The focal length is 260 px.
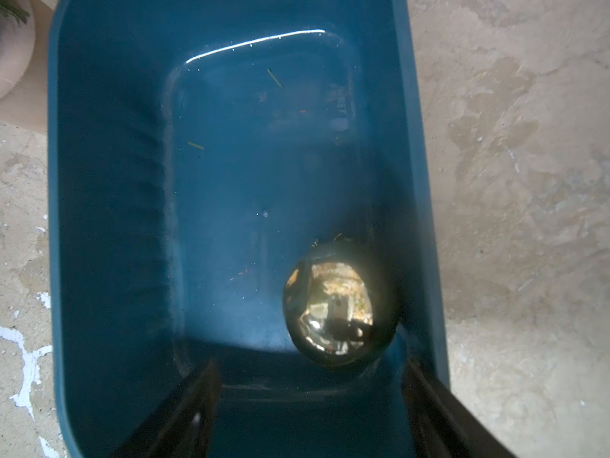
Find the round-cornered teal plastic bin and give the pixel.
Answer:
(110, 199)

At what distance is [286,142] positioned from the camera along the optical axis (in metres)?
0.168

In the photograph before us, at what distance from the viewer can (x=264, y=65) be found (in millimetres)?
171

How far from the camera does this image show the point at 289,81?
0.168 m

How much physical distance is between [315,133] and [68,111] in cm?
12.9

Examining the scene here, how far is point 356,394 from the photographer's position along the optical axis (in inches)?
5.78

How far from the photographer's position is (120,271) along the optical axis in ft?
0.480

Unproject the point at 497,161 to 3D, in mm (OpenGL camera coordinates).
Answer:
(114, 37, -150)

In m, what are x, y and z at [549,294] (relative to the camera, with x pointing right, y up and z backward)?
(0.138, -0.034, -0.142)

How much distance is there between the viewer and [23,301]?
0.203 m

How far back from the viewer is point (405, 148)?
0.100m

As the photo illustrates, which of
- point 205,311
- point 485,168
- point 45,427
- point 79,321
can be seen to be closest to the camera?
point 79,321

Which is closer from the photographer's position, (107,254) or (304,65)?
(107,254)

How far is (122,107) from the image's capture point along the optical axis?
0.509 ft

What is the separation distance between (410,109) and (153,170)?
0.160 meters

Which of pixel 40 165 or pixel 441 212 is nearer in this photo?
pixel 441 212

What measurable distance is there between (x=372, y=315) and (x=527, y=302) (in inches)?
4.10

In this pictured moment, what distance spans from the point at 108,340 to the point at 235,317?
2.59 inches

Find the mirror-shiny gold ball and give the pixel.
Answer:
(336, 305)
